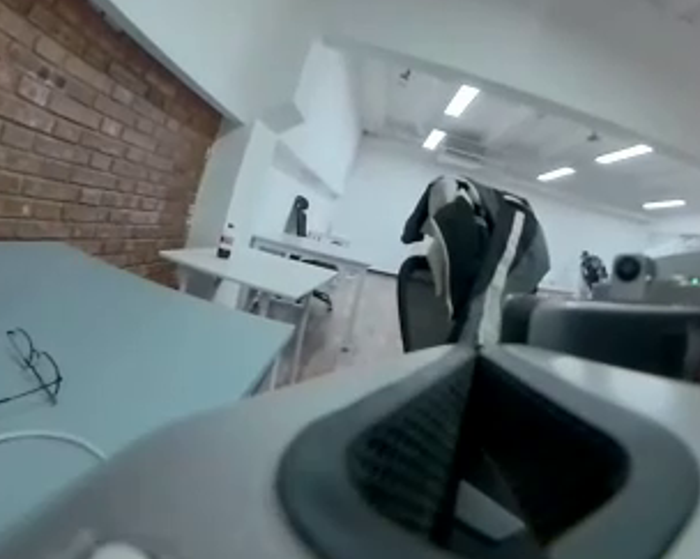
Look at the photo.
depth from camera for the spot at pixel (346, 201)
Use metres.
roughly 5.24 meters

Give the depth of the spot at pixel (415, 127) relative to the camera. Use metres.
roughly 4.68 meters

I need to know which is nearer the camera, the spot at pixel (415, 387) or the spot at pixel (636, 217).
the spot at pixel (415, 387)

